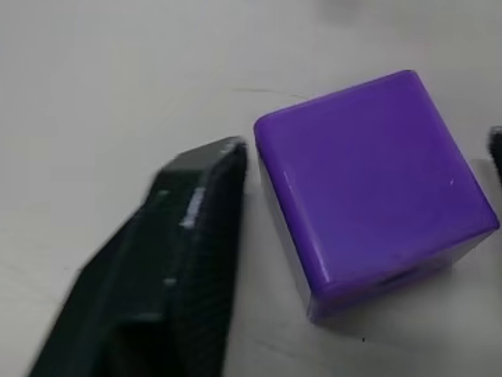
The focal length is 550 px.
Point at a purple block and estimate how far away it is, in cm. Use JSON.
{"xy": [381, 201], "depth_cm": 8.4}
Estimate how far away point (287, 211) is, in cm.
8.5
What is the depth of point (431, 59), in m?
0.12
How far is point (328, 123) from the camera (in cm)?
9.1
